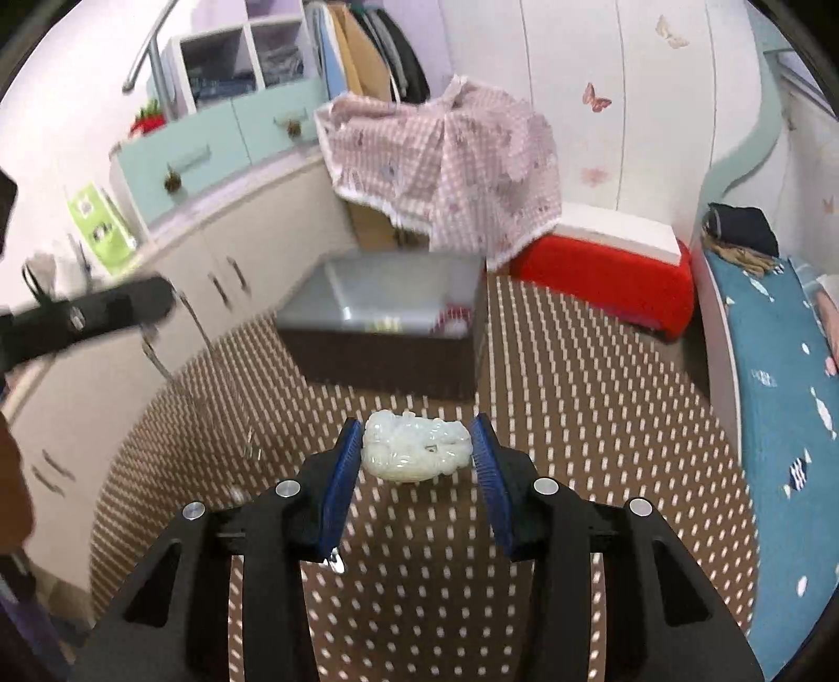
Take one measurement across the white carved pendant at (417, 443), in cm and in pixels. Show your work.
Physical span: about 2.6 cm
Opposite edges: (413, 482), (420, 416)
Span in pixels = sqrt((420 - 413)^2 + (482 - 416)^2) = 66 px
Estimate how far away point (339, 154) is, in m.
0.854
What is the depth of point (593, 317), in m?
0.259
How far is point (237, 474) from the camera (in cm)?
20.7
